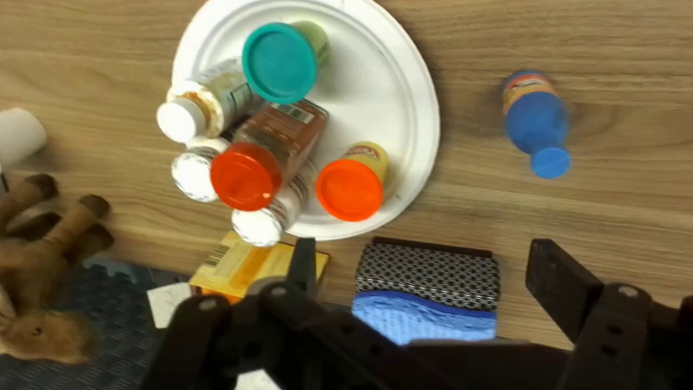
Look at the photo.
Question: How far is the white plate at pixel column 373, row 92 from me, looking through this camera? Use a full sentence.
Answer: The depth of the white plate at pixel column 373, row 92 is 12.0 in.

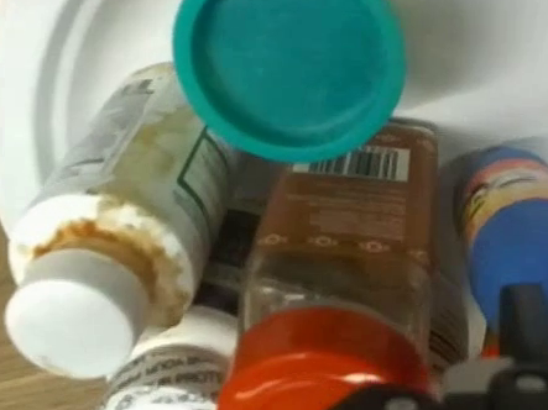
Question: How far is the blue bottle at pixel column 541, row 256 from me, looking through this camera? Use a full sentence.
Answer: The depth of the blue bottle at pixel column 541, row 256 is 7.3 in.

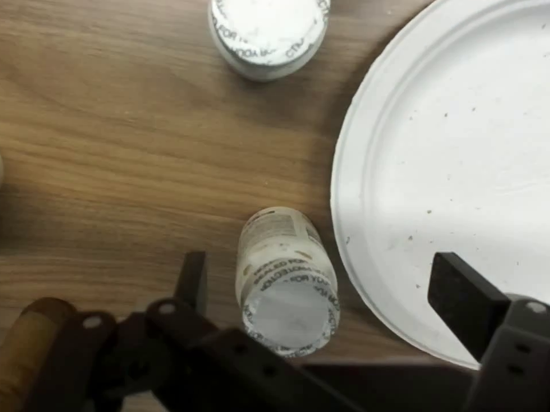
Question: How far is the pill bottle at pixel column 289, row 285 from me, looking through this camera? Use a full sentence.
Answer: The depth of the pill bottle at pixel column 289, row 285 is 6.3 in.

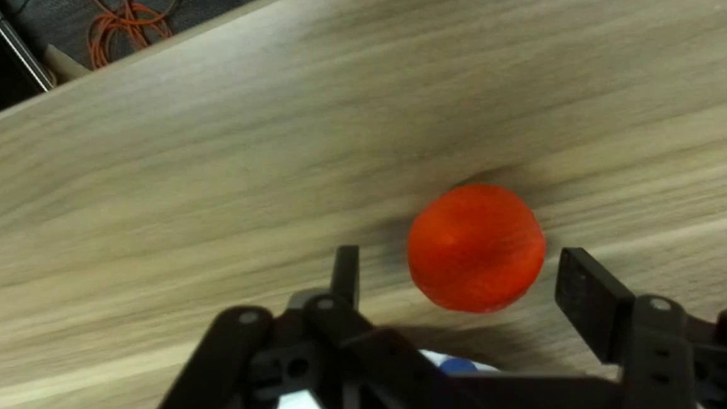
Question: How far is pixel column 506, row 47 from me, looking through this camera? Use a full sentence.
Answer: The depth of pixel column 506, row 47 is 5.9 in.

